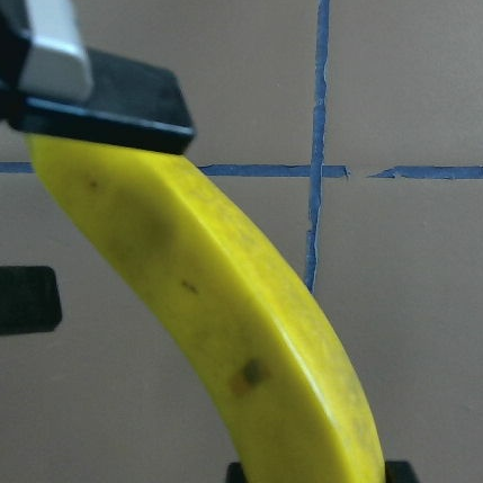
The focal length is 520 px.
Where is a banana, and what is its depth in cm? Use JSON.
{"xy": [268, 358], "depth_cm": 11.2}
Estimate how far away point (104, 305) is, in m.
0.402
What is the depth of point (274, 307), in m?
0.113
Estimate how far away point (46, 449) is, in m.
0.374
